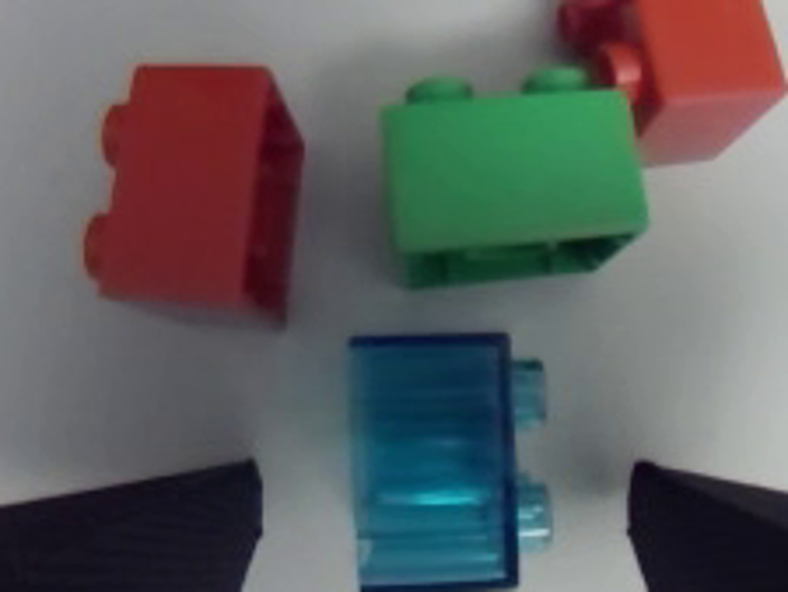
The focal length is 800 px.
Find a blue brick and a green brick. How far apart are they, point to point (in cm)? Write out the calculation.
Blue brick: pixel (432, 464), depth ≈ 9.3 cm
Green brick: pixel (513, 187), depth ≈ 9.6 cm
Gap across the image ≈ 3.4 cm
Depth gap = 9.6 - 9.3 = 0.3 cm
Distance = √(gap across the image² + depth gap²) = √(3.4² + 0.3²) = 3.4 cm
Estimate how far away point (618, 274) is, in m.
0.127
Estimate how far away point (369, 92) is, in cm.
13.0
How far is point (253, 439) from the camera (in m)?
0.121
